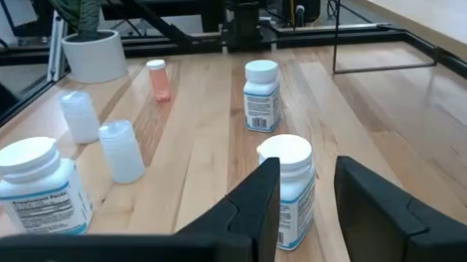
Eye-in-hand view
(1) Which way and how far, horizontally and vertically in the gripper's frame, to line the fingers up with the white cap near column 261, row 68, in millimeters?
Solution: Left 31 mm and down 27 mm
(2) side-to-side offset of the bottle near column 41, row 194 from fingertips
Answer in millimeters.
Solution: Left 196 mm
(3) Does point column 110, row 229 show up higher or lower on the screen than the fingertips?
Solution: Lower
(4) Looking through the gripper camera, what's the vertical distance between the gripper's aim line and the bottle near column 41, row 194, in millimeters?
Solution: Down 89 mm
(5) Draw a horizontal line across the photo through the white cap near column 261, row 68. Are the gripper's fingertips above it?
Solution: No
